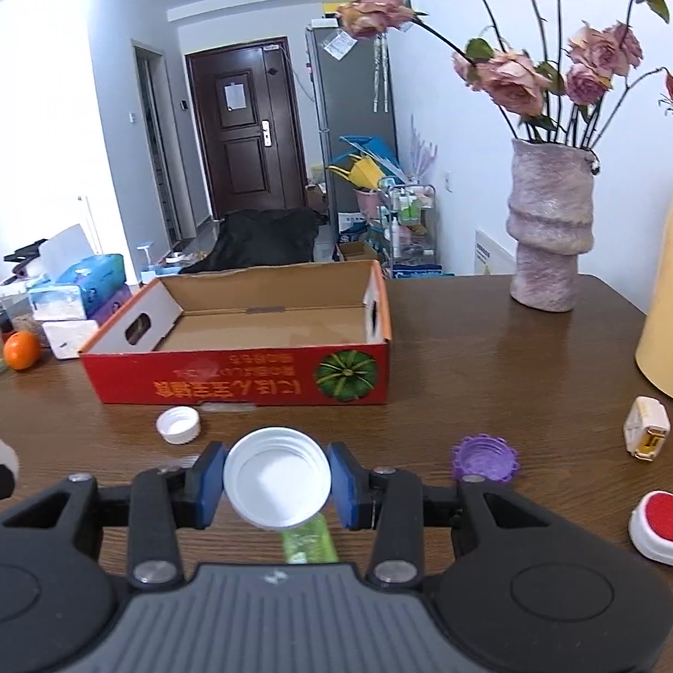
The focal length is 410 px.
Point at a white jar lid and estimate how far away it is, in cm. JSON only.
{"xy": [276, 478], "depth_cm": 13.4}
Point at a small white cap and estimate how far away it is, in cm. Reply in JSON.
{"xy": [178, 424], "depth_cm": 38.4}
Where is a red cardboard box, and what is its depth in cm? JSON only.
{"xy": [243, 382], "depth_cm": 39.6}
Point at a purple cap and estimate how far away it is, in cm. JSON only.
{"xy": [485, 459], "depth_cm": 28.2}
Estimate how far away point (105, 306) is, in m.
0.560
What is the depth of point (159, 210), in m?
3.320
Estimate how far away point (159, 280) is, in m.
0.599
